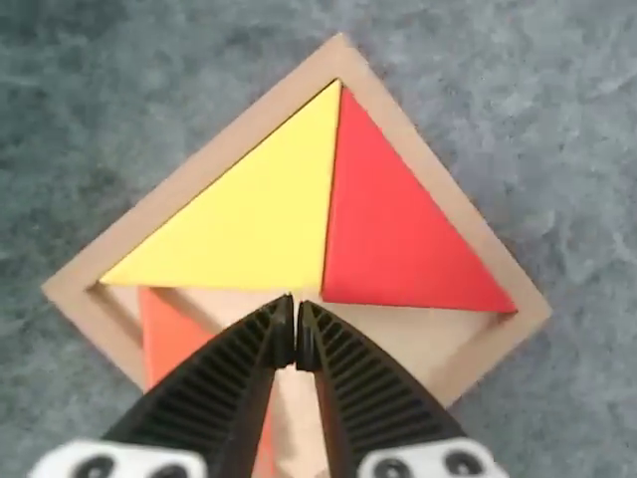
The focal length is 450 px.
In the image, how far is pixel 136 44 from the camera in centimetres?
14.4

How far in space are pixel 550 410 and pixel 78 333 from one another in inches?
6.95

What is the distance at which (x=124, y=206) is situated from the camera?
0.149 m

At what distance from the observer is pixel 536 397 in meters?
0.176

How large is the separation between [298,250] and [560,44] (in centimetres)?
12.0

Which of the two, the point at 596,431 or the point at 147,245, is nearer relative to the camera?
the point at 147,245

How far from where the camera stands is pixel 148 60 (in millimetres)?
145

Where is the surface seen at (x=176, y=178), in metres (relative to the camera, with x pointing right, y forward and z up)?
(-0.043, 0.142, 0.017)

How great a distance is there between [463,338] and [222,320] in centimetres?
8.7

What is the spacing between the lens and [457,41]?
0.517ft

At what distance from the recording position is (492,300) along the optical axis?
159 millimetres

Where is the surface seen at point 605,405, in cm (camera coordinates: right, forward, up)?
(11.7, 18.0, -6.9)

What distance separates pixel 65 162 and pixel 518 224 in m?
0.158

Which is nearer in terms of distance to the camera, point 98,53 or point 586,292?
point 98,53

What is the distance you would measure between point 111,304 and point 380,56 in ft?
0.400

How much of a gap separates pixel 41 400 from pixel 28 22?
0.122 metres

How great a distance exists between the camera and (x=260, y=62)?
15.0 centimetres

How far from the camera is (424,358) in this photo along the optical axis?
0.542 feet

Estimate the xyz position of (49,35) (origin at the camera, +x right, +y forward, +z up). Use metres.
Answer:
(-0.082, 0.141, 0.062)

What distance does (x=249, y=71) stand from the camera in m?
0.149

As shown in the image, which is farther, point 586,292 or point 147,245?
point 586,292
